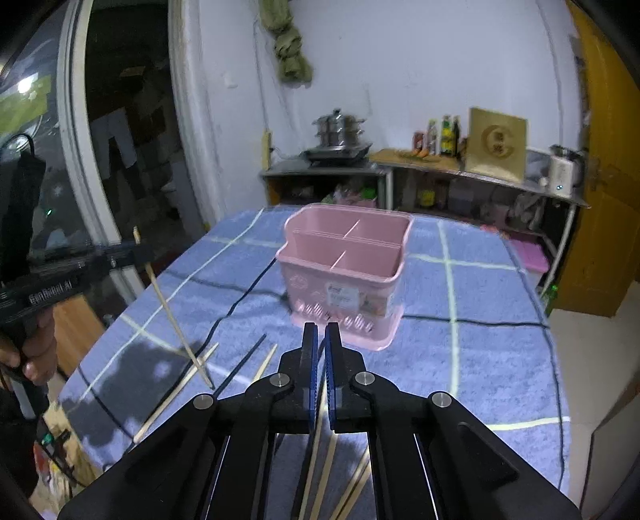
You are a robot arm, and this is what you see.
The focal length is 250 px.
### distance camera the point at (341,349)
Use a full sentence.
The point at (341,349) appears at a camera distance of 9.8 centimetres.

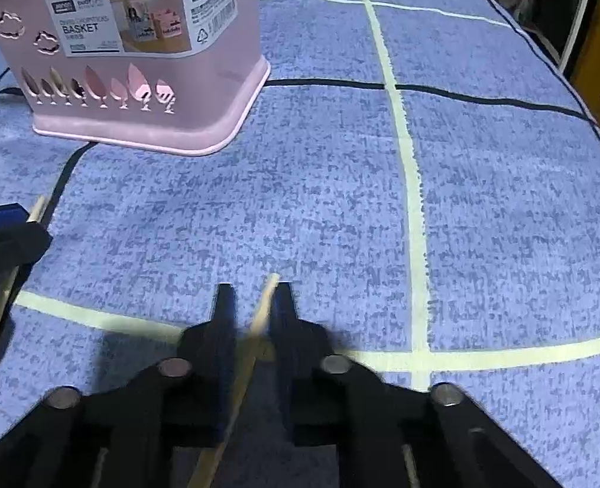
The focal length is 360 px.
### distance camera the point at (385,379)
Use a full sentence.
The point at (385,379) appears at a camera distance of 11.5 centimetres.

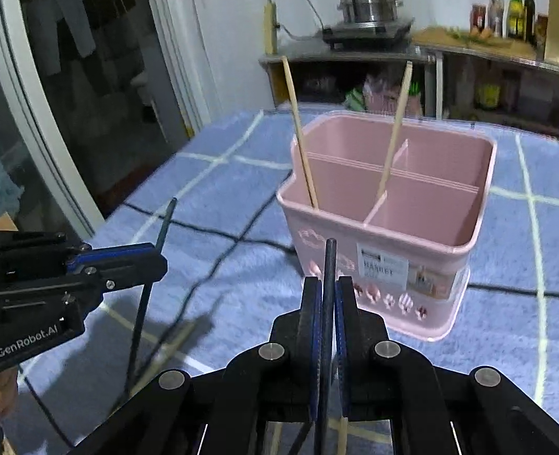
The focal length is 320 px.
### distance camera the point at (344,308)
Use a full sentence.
The point at (344,308) appears at a camera distance of 9.9 centimetres.

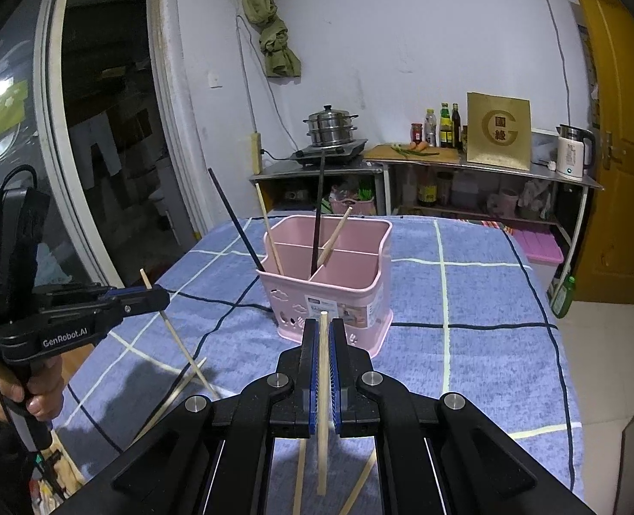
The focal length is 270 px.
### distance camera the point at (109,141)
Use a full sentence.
The point at (109,141) appears at a camera distance of 181.0 centimetres.

